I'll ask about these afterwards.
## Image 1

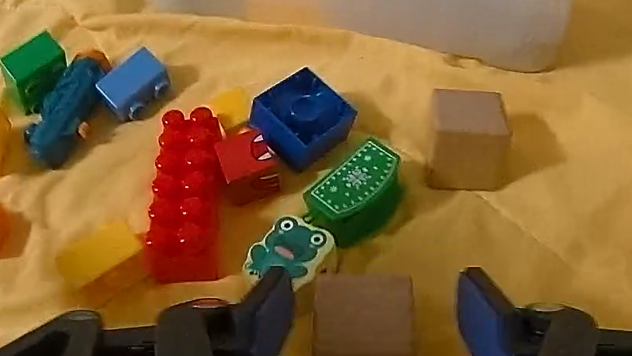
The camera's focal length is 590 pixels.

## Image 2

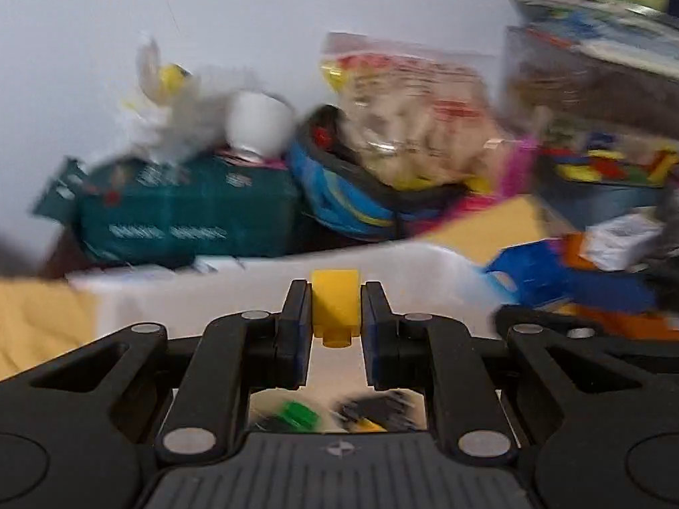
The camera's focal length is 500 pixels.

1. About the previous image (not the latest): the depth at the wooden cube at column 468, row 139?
20.8 cm
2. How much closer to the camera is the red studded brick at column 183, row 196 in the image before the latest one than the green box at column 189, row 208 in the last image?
33.6 cm
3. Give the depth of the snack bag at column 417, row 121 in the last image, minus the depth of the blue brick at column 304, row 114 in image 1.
35.3 cm
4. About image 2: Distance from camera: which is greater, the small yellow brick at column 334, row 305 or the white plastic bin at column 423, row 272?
the white plastic bin
